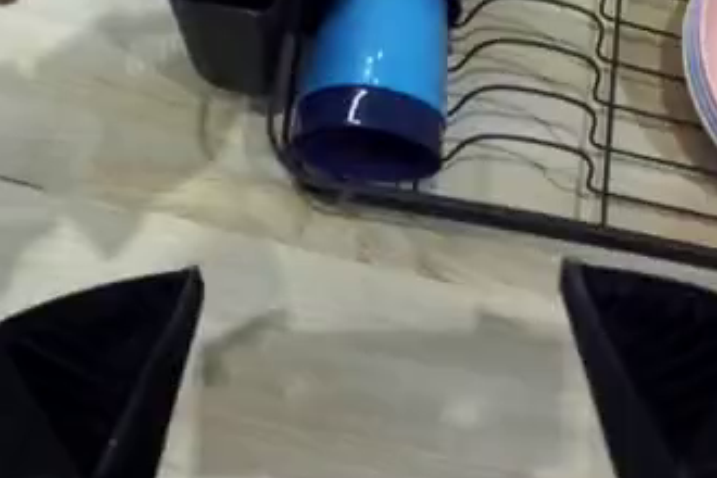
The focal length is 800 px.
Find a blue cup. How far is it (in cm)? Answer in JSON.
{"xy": [383, 7], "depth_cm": 37.2}
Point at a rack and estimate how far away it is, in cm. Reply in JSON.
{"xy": [605, 74], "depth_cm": 48.5}
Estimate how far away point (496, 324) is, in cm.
43.9
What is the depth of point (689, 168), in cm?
47.8
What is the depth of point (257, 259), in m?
0.425
